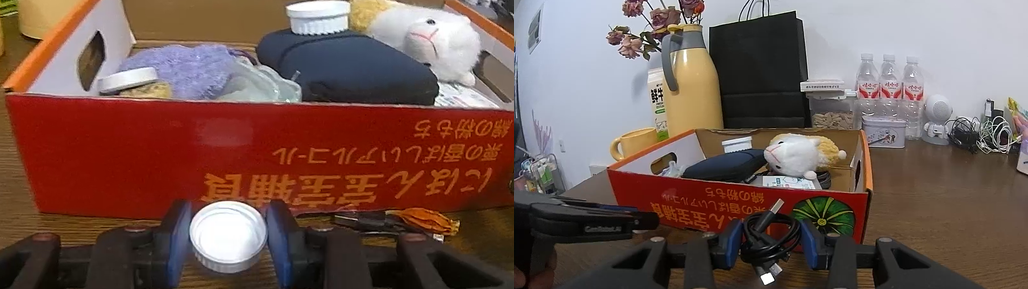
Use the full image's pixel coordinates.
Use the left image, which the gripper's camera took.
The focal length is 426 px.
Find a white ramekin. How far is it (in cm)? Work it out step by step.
Pixel: (318, 17)
Opposite edges: (287, 20), (348, 14)
Span in pixels = √((348 - 287)² + (20 - 14)²) = 61 px
Real span ≈ 3.9 cm
Distance = focal length × real span / span in pixels = 426 × 3.9 / 61 = 27.2 cm
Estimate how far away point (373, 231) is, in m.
0.199
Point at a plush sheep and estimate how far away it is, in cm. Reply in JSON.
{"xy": [427, 35], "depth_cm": 23.8}
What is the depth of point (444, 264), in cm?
8.2
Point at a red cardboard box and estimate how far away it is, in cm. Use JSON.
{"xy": [290, 158], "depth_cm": 18.3}
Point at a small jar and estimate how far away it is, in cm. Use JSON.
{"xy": [132, 83], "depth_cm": 26.9}
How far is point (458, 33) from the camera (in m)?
0.242
